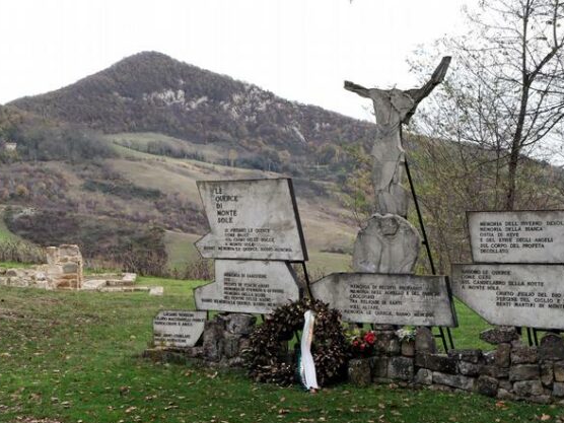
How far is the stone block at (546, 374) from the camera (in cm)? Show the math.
Opposite edges: (547, 361), (547, 388)
Physical span ≈ 34.7 cm
Apparent span = 388 - 361 = 27 px
Focal length ≈ 670 px
Distance = focal length · physical span / apparent span = 670 · 34.7 / 27 = 861.1 cm
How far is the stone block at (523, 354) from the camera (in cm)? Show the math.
Opposite edges: (511, 355), (538, 355)
Physical span ≈ 36.9 cm
Apparent span = 538 - 511 = 27 px
Distance = focal length · physical span / apparent span = 670 · 36.9 / 27 = 915.7 cm
